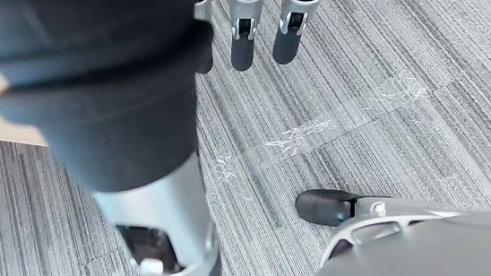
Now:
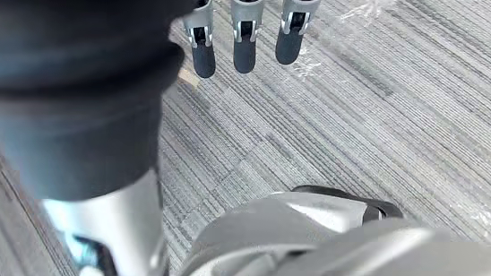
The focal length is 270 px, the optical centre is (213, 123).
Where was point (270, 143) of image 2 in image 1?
hidden
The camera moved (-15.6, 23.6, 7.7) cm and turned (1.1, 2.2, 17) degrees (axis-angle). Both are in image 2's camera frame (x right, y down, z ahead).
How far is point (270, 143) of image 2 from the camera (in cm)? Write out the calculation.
In image 1: hidden, so can't triangulate
Depth by eye ≈ 55.0 cm
